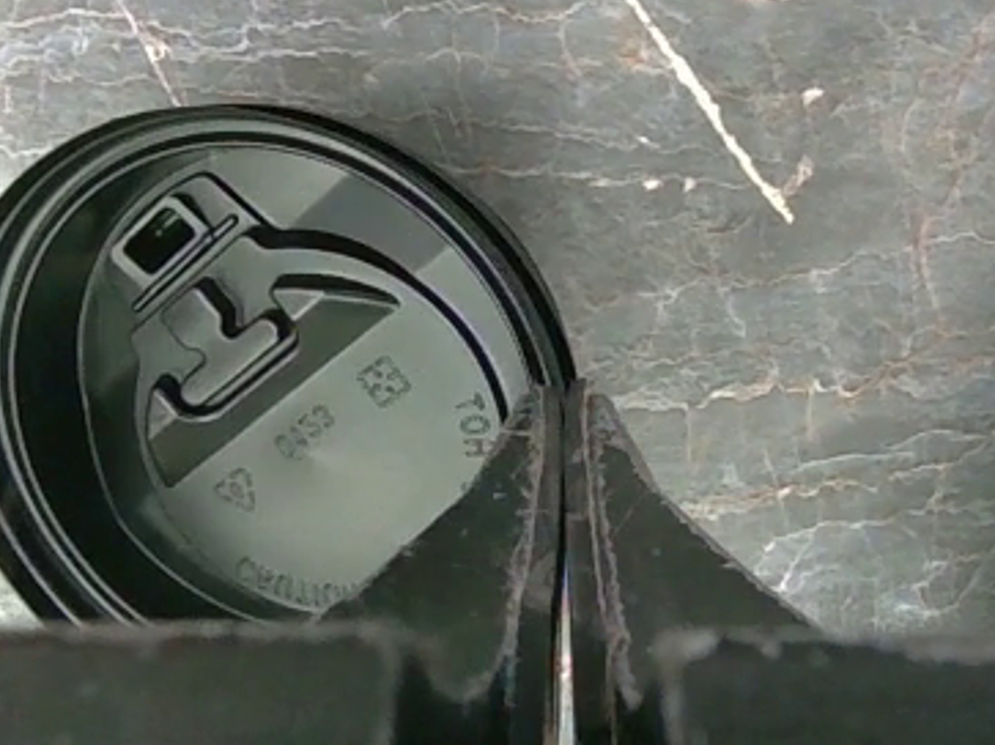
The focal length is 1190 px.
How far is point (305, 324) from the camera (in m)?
0.182
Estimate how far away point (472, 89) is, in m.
0.210
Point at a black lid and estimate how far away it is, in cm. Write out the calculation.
Pixel: (248, 338)
Edges: (5, 570), (416, 160)
Apparent size = √((416 - 5)² + (570 - 160)²) = 581 px
Real size ≈ 8.6 cm
Distance = focal length × real size / apparent size = 1190 × 8.6 / 581 = 17.6 cm
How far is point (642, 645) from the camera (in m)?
0.074
